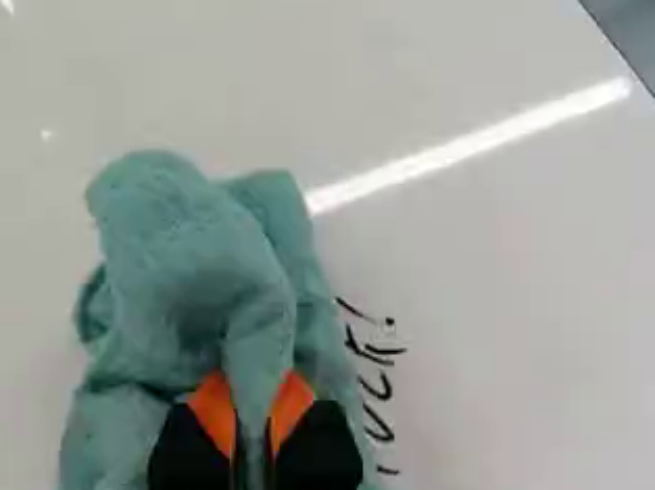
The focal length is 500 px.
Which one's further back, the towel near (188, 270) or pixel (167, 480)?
the towel near (188, 270)
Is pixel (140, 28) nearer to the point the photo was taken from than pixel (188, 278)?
no
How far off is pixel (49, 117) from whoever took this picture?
248 mm
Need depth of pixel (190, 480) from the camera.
110 mm
